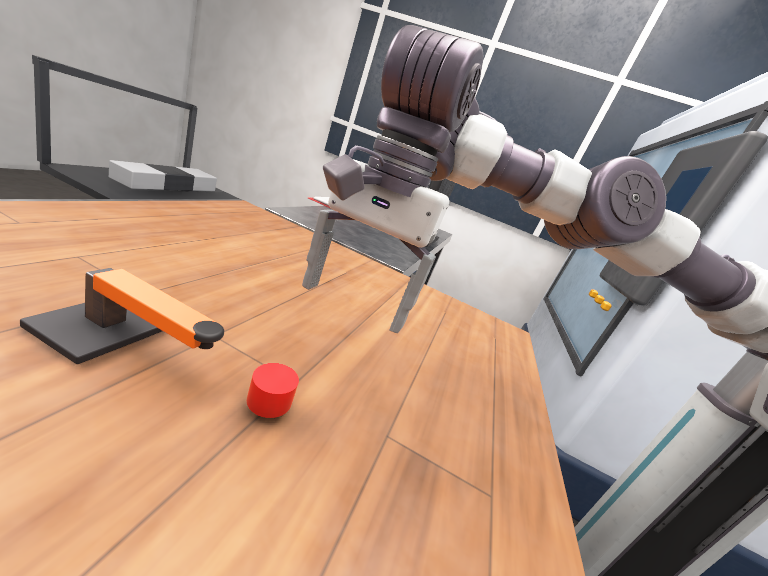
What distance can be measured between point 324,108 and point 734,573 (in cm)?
393.0

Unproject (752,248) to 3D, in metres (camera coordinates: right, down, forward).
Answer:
(1.158, -0.124, 1.029)

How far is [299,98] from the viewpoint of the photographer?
3.229 metres

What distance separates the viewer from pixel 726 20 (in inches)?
84.50

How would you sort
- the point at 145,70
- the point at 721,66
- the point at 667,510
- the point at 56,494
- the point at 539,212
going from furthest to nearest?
the point at 145,70 > the point at 721,66 > the point at 667,510 > the point at 539,212 > the point at 56,494

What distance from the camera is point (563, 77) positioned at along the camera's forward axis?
2494 mm

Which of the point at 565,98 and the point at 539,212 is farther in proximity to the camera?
the point at 565,98

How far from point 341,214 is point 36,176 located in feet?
12.170

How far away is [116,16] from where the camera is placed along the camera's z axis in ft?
9.196

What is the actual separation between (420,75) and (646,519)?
997 mm

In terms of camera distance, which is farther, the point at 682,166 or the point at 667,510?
the point at 682,166

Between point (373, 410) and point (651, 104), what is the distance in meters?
3.147

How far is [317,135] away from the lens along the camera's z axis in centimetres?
326.4

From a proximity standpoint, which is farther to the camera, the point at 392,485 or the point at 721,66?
the point at 721,66

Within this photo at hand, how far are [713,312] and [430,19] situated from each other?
316.7 cm

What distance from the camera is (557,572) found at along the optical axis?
0.286 m

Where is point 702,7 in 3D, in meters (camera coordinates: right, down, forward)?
(2.108, -1.856, 2.167)

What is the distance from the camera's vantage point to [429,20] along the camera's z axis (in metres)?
2.684

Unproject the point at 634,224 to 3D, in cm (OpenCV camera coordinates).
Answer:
(27.4, -7.0, 35.8)

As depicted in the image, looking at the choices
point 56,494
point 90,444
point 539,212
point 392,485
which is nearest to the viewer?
point 56,494

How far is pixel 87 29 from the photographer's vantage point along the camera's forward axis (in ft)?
8.771

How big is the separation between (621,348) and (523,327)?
1544 millimetres

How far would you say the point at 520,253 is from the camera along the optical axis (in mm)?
2930
